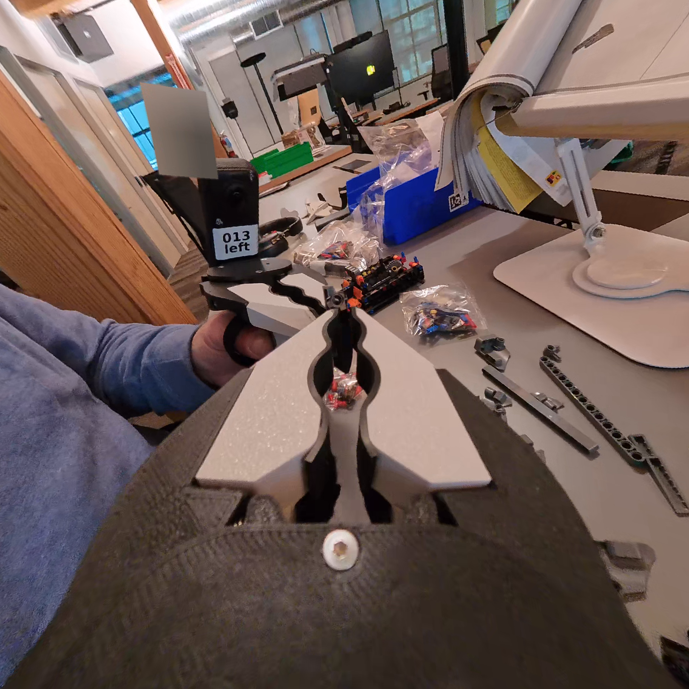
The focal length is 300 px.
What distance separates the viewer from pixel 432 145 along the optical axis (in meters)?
0.500

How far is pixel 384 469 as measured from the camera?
2.73 inches

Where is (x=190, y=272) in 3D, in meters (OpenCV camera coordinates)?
(-1.958, -0.916, 3.863)

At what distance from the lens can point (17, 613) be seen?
177mm

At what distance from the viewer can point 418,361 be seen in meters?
0.097

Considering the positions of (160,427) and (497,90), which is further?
(160,427)

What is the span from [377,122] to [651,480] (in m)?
4.803

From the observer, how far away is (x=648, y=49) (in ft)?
0.675

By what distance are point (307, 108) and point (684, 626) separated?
2547 mm

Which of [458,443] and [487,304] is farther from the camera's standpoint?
[487,304]

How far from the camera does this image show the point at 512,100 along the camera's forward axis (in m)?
0.309

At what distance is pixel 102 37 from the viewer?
4.239 meters

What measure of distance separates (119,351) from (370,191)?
1.888 ft

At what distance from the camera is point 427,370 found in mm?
94

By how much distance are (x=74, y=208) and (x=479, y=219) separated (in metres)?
0.757

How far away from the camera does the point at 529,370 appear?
27.8 cm

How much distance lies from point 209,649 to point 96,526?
0.271 m

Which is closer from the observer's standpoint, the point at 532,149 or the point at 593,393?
the point at 593,393

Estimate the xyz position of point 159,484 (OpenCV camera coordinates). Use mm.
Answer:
(-38, 29, 63)

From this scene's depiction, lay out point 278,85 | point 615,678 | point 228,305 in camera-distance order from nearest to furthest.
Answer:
point 615,678 → point 228,305 → point 278,85

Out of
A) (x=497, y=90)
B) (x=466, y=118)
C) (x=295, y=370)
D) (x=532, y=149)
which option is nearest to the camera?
(x=295, y=370)

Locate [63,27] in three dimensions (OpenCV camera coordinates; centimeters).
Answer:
(-373.6, -421.5, 398.4)

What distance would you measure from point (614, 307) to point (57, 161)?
0.925m
